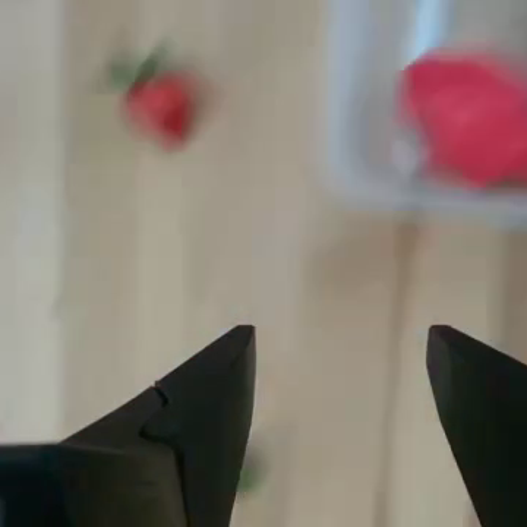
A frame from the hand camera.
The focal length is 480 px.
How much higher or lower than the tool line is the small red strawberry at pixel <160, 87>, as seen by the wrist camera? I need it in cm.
Up: 5.9 cm
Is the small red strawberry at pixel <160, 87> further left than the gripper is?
Yes
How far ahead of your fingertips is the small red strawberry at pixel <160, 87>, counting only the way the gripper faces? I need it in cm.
13.4 cm
